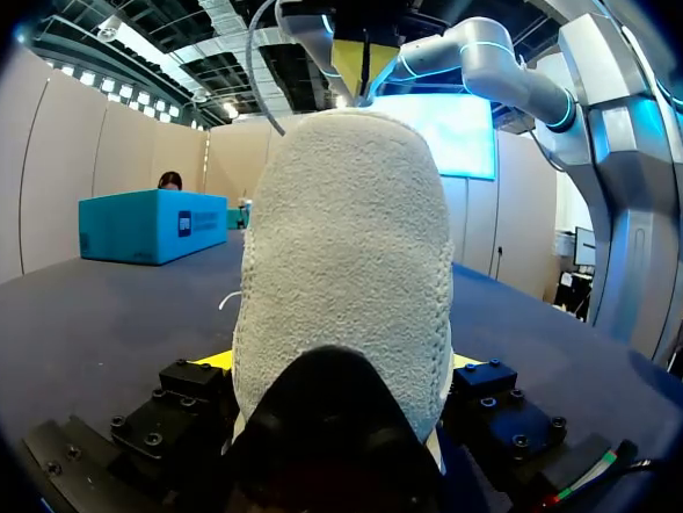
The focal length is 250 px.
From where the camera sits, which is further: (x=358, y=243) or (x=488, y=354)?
(x=488, y=354)

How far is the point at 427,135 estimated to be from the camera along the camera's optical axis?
1525 mm

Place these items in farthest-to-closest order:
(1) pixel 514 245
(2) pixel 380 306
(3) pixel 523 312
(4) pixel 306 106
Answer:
(4) pixel 306 106 > (1) pixel 514 245 > (3) pixel 523 312 > (2) pixel 380 306

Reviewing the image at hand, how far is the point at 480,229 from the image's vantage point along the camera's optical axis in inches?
82.95

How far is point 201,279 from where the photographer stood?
321 mm

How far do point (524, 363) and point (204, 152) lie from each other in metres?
3.22

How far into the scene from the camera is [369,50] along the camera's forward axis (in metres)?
0.12

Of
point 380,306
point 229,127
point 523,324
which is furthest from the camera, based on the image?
point 229,127

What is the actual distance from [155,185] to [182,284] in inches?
95.18

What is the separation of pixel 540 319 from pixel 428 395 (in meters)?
0.28

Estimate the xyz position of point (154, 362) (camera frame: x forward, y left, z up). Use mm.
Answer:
(122, 130, -74)

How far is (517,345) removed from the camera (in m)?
0.17

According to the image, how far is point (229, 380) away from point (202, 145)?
316.5 centimetres

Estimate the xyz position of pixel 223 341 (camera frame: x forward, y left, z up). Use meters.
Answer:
(0.170, 0.094, -0.068)

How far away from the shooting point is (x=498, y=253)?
2112 millimetres

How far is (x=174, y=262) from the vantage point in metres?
0.39

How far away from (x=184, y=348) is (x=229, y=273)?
0.758 feet

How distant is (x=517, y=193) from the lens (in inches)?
78.40

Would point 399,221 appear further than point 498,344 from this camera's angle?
No

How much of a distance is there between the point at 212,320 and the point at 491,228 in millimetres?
2496

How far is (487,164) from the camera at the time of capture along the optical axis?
1.37 metres

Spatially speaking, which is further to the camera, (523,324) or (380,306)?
(523,324)

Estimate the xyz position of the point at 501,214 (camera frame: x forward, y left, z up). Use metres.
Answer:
(2.054, -1.601, 0.423)
